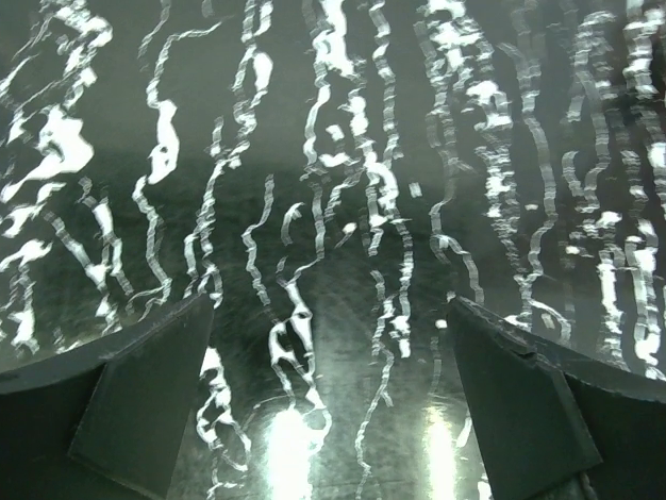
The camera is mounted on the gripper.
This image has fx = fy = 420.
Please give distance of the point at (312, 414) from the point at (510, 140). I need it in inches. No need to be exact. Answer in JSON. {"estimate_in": 10}
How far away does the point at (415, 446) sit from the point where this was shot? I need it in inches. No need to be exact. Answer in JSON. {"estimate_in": 10}
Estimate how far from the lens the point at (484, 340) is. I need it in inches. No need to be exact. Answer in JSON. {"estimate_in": 5}
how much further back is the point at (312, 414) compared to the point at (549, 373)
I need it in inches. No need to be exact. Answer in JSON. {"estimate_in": 6}
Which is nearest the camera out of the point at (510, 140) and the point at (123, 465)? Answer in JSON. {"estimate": "point at (123, 465)"}
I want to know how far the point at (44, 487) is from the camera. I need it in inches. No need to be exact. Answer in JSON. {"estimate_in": 3}
